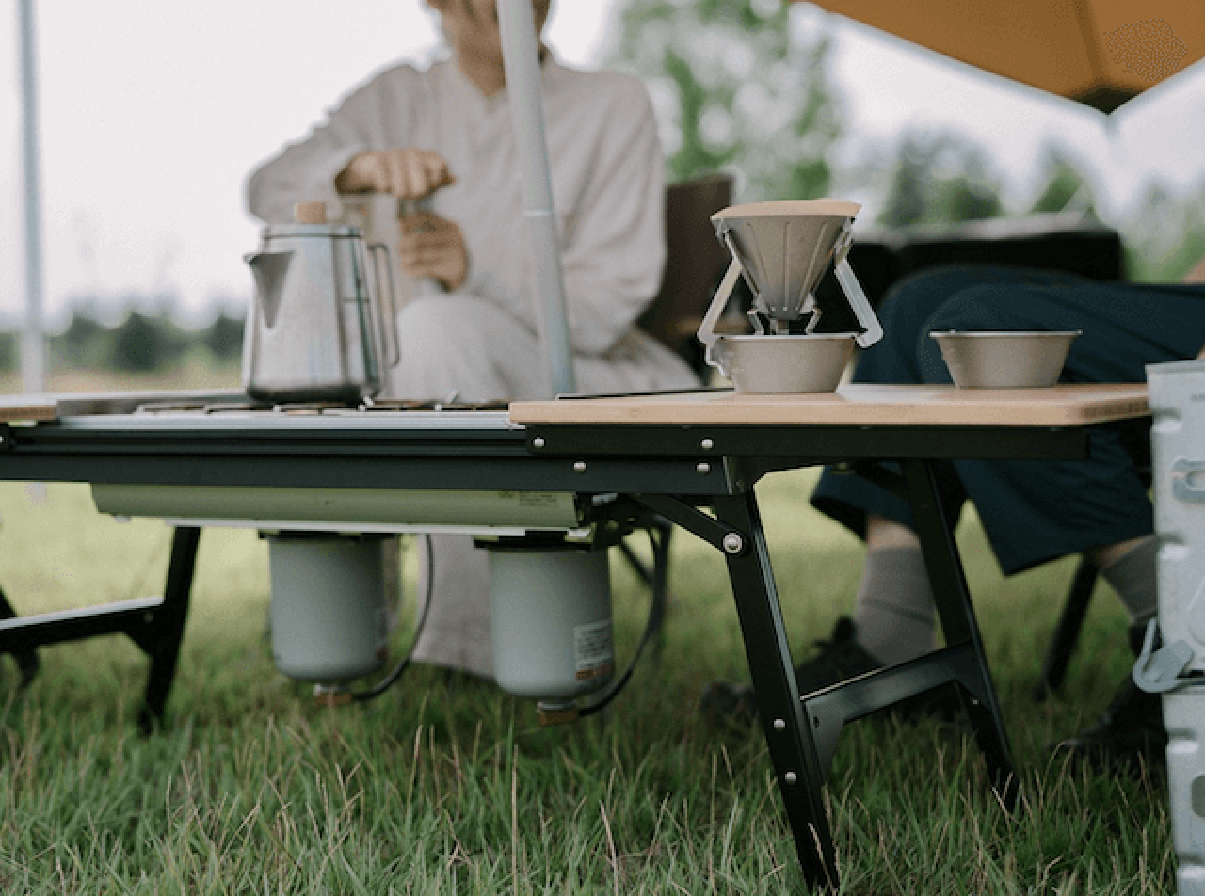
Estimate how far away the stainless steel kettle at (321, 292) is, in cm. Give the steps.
Opposite edges: (320, 203), (320, 403)
Actual size ≈ 27.8 cm
Size in pixels = 403 - 203 = 200 px
Focal length ≈ 1230 px
Depth = focal length * actual size / size in pixels = 1230 * 27.8 / 200 = 171.0 cm
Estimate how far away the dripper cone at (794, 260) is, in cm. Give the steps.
Opposite edges: (711, 219), (854, 219)
Actual size ≈ 14.7 cm
Size in pixels = 854 - 711 = 143 px
Depth = focal length * actual size / size in pixels = 1230 * 14.7 / 143 = 126.4 cm
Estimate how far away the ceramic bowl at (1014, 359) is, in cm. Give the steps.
Opposite edges: (928, 333), (1081, 334)
Actual size ≈ 16.0 cm
Size in pixels = sqrt((1081 - 928)^2 + (334 - 333)^2) = 153 px
Depth = focal length * actual size / size in pixels = 1230 * 16.0 / 153 = 128.6 cm
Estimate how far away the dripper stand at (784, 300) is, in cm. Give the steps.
Opposite edges: (790, 200), (790, 393)
Actual size ≈ 19.8 cm
Size in pixels = 393 - 200 = 193 px
Depth = focal length * actual size / size in pixels = 1230 * 19.8 / 193 = 126.2 cm
